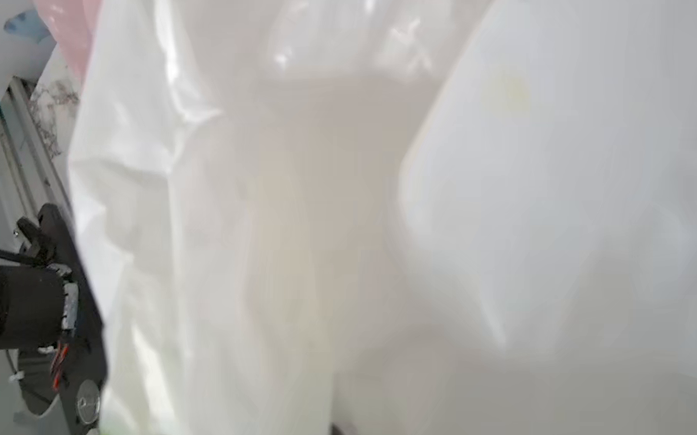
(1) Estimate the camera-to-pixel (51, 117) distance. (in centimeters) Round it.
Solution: 49
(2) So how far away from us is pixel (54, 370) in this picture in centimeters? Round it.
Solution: 38
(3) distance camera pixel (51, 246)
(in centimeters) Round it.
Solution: 43
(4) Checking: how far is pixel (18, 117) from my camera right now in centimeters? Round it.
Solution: 53
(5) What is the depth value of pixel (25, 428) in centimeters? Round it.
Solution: 44
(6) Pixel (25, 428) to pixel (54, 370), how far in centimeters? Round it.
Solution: 10
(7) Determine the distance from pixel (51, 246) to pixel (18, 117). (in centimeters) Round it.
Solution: 20
